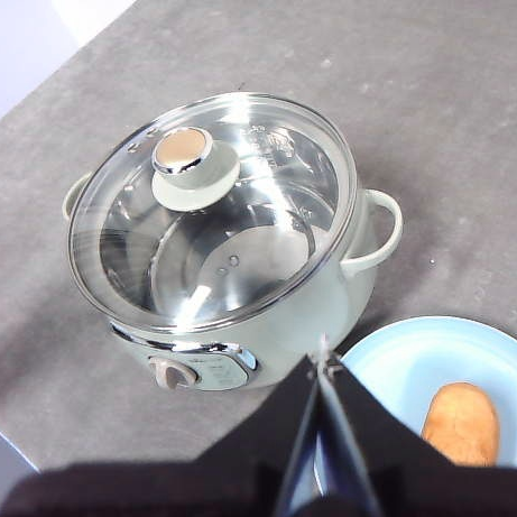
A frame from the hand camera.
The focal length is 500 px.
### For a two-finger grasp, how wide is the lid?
23.7 centimetres

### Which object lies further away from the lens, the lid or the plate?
the plate

